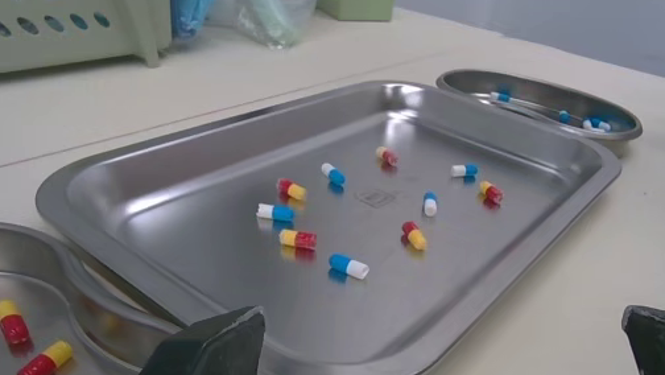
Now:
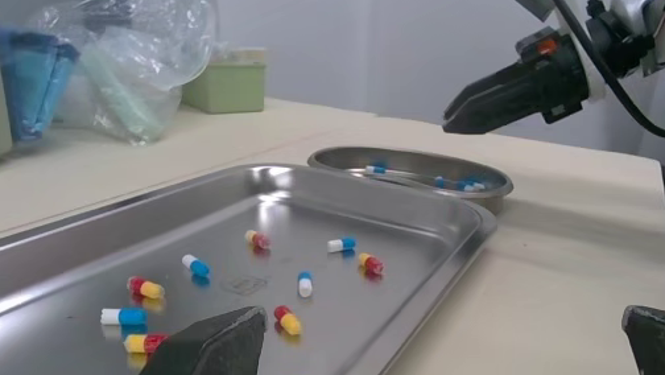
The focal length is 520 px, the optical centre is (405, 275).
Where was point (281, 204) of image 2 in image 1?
[408, 122]
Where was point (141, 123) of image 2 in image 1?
[280, 27]
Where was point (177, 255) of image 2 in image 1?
[317, 162]
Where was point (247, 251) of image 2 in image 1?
[377, 166]
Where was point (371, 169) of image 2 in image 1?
[496, 96]
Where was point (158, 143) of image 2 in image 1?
[293, 48]
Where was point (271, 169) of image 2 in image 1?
[402, 87]
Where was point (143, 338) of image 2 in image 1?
[294, 233]
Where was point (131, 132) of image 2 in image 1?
[270, 36]
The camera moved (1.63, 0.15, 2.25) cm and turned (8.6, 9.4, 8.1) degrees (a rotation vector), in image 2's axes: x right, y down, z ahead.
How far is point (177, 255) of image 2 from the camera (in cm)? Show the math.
In image 1: (317, 162)
Lens distortion: small
Without the rotation = (317, 162) rotated by (-8.6, -9.4, -8.1) degrees = (219, 258)
Shift in x = 219 - 177 = 42 px
Pixels from centre = 219 - 405 = -186 px
Depth = (focal length · move right - pixels from centre · move ahead) / shift = (520 · 1.63 - (-186) · 2.25) / 42 = (847.6 - (-418.5)) / 42 = 1266.1 / 42 = 30.1 cm
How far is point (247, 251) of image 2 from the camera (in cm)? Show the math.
In image 1: (377, 166)
Lens distortion: small
Without the rotation = (377, 166) rotated by (-8.6, -9.4, -8.1) degrees = (282, 255)
Shift in x = 282 - 247 = 35 px
Pixels from centre = 282 - 405 = -123 px
Depth = (focal length · move right - pixels from centre · move ahead) / shift = (520 · 1.63 - (-123) · 2.25) / 35 = (847.6 - (-276.75)) / 35 = 1124.35 / 35 = 32.1 cm
